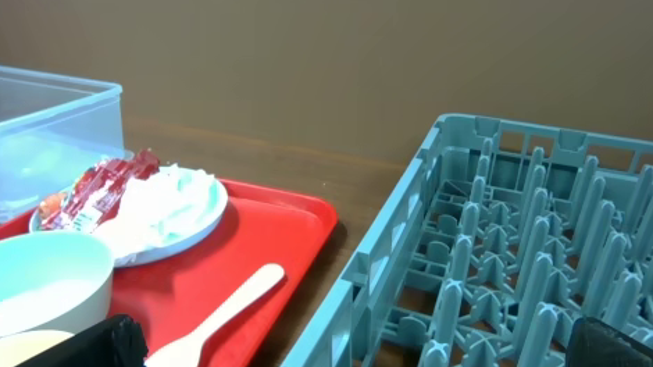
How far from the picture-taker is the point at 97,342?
8.2cm

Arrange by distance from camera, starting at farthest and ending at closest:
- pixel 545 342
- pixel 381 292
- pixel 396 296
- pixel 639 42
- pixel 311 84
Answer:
pixel 311 84
pixel 639 42
pixel 396 296
pixel 381 292
pixel 545 342

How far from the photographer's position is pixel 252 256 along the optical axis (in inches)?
17.13

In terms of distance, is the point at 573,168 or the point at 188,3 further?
the point at 188,3

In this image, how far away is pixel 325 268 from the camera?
1.390 ft

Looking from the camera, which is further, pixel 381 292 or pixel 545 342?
pixel 381 292

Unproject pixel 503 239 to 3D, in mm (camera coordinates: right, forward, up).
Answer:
(170, 424, -54)

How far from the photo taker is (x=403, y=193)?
34.6 cm

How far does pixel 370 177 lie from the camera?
0.602 metres

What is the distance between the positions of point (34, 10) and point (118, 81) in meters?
0.188

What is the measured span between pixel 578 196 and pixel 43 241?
20.52 inches

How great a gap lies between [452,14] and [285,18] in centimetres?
22.6

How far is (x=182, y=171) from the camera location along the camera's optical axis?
523 mm

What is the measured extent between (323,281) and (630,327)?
0.247 meters

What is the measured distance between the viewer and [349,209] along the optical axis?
20.75 inches

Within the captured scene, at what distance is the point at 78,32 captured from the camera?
0.764 meters

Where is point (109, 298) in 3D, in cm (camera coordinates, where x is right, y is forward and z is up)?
(-16.3, 35.0, -8.6)

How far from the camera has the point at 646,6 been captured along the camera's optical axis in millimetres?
458

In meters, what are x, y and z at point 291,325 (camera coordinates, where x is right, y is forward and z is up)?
(-0.027, 0.357, -0.111)

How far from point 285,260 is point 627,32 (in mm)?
446

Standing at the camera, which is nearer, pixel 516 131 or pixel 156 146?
pixel 516 131

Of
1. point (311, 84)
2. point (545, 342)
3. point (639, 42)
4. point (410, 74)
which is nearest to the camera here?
point (545, 342)

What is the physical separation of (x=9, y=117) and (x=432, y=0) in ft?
2.071
